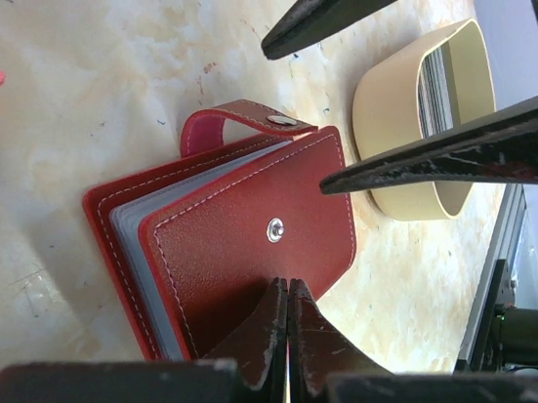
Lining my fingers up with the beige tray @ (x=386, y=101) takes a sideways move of 2 inches right.
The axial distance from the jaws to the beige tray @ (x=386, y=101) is 5 inches.
